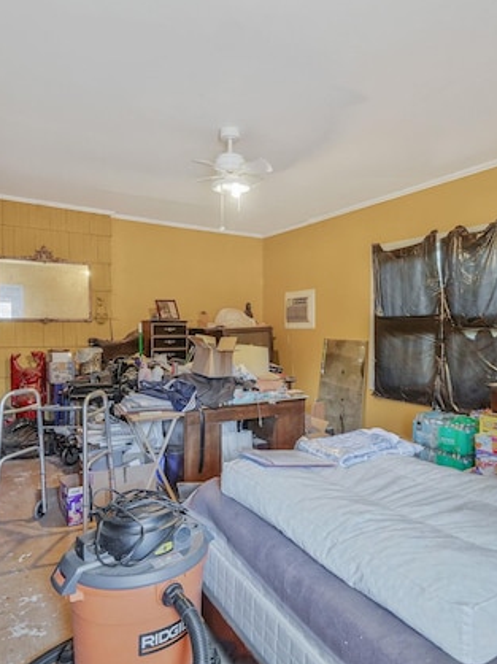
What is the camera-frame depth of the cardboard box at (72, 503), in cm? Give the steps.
Edge pixels: (70, 474), (72, 526)
Real span across the view ≈ 34.0 cm
Span in pixels = sqrt((72 - 70)^2 + (526 - 474)^2) = 52 px
Focal length ≈ 450 px
Depth = focal length * real span / span in pixels = 450 * 34.0 / 52 = 294.2 cm
